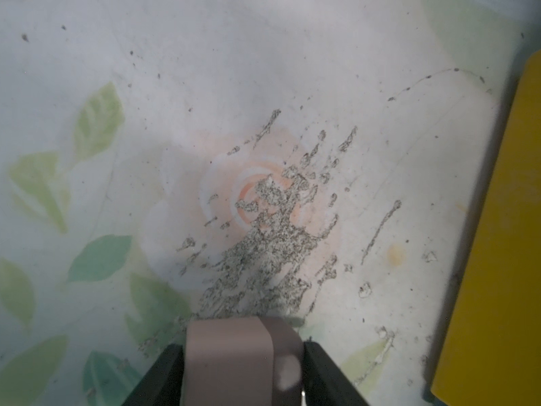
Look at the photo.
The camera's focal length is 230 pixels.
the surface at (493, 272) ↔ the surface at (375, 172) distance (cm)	7.8
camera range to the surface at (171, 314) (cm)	9.4
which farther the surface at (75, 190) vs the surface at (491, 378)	surface at (491, 378)
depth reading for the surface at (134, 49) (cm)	9.5
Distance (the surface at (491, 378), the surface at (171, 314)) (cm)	15.2
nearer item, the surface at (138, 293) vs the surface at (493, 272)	surface at (138, 293)
